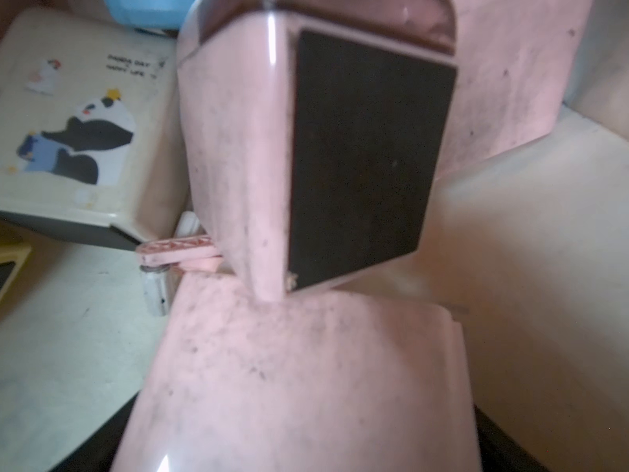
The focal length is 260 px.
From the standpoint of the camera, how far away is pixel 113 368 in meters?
0.10

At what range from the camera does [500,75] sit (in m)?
0.10

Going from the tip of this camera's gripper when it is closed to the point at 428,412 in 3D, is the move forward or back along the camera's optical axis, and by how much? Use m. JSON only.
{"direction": "back", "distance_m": 0.035}

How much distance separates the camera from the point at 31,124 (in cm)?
8.1

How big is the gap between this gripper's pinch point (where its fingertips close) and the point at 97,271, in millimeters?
96

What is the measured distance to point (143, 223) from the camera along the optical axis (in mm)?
86

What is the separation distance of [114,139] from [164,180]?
0.063 ft

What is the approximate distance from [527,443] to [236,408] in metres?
0.13

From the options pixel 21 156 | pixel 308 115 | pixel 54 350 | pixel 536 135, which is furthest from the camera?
pixel 536 135

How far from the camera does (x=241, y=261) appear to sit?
6.1cm

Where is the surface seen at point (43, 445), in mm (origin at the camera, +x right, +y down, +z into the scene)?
(-98, 71, 91)

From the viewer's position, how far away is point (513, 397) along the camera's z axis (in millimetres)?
122

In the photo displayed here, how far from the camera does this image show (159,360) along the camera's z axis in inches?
2.30

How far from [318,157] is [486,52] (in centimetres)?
7.7

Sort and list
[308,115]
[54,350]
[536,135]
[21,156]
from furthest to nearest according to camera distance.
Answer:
[536,135], [54,350], [21,156], [308,115]

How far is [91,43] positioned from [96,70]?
1.2 cm

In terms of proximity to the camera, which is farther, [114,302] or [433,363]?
[114,302]

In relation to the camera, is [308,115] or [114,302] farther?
[114,302]

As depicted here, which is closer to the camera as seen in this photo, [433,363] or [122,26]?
[433,363]

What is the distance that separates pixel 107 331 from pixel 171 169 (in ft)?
0.22

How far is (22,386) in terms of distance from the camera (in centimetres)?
9.5

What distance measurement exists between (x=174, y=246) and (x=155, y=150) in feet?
0.10

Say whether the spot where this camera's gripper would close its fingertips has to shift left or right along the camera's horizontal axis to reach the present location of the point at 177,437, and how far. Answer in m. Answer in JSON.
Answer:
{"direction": "left", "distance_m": 0.022}

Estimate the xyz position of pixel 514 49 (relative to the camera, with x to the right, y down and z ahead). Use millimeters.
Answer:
(69, -60, 94)

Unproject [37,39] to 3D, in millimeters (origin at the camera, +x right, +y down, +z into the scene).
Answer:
(-102, -68, 90)

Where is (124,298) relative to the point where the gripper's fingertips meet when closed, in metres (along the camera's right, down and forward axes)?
(-0.076, -0.024, 0.012)

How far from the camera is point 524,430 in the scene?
0.12m
